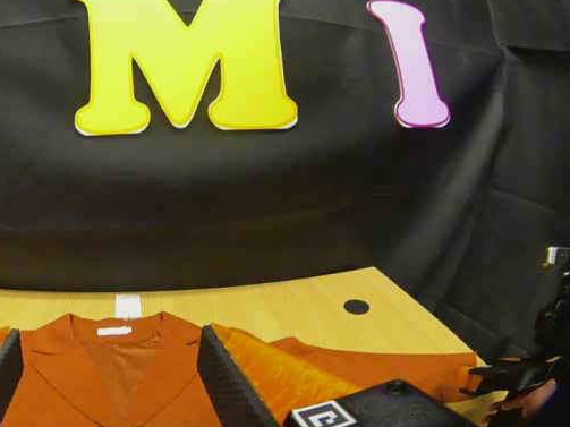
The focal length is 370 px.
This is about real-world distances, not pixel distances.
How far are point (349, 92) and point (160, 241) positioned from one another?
0.47 m

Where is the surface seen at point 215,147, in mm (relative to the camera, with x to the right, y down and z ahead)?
(-110, -120, 572)

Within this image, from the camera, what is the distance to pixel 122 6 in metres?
0.43

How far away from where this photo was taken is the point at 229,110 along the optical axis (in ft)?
1.84

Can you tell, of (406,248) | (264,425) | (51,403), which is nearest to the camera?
(264,425)

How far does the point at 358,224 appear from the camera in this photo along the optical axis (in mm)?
787

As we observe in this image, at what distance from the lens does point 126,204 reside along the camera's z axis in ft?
1.80

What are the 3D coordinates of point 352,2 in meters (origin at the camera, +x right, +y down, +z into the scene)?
(0.188, -0.446, 0.613)

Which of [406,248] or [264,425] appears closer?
[264,425]

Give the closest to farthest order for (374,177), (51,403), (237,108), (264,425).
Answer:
(264,425), (51,403), (237,108), (374,177)

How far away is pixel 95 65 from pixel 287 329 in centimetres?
58.9

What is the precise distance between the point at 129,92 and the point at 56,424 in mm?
543

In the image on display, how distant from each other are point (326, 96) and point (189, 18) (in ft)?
0.93

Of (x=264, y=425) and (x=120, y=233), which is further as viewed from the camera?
(x=120, y=233)

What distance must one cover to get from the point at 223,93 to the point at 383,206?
449 millimetres

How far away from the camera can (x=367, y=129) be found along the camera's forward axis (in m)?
0.70

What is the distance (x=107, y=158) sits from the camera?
0.50 m

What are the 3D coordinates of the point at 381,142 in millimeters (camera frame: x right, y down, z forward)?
(209, -153, 723)

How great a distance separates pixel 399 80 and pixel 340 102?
0.574 feet

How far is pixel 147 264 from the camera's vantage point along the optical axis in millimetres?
629

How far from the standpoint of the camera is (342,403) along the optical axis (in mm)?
89

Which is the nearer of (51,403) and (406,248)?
(51,403)

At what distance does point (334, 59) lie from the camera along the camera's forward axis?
24.52 inches
